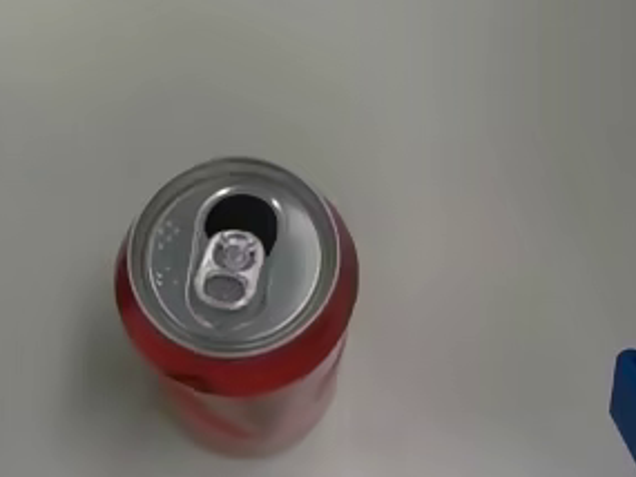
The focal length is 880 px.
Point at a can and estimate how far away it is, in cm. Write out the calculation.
Pixel: (244, 306)
Edges: (118, 276), (344, 330)
Size in pixels = √((344 − 118)² + (330 − 276)²) = 232 px
True size ≈ 6.1 cm
Depth = focal length × true size / size in pixels = 880 × 6.1 / 232 = 23.1 cm
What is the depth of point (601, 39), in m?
0.416
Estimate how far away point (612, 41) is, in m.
0.415
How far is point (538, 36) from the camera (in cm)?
41.5
